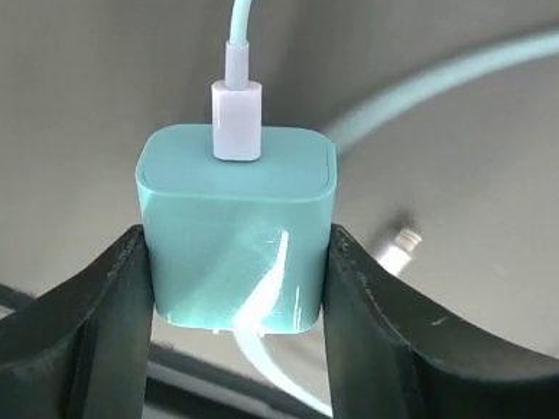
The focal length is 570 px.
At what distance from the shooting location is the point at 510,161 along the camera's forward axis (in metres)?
0.156

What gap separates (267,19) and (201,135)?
0.108 ft

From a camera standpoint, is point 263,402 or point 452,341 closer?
point 452,341

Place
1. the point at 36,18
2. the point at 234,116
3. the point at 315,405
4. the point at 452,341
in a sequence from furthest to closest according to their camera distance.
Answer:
the point at 315,405 → the point at 36,18 → the point at 234,116 → the point at 452,341

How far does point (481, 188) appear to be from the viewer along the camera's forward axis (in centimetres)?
16.2

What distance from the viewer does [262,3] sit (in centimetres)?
13.1

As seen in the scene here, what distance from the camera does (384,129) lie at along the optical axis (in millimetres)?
151

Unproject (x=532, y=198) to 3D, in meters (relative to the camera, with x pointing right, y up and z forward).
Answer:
(0.070, 0.003, 0.163)

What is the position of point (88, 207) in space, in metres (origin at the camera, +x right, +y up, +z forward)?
(-0.060, 0.001, 0.174)

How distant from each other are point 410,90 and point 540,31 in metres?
0.032

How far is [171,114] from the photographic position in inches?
5.98

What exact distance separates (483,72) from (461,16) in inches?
0.64

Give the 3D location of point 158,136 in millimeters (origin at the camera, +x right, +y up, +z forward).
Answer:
(-28, 17, 127)

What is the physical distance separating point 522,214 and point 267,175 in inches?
3.41

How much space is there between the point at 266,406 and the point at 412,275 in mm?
100

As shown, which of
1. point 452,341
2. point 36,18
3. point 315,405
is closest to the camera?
point 452,341

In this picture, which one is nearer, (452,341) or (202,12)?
(452,341)

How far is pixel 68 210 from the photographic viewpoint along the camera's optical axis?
6.91 inches

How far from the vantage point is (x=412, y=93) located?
144 mm

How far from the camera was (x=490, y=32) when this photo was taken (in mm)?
134

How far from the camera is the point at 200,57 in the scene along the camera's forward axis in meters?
0.141

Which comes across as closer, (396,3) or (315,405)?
(396,3)

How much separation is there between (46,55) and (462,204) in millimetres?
123
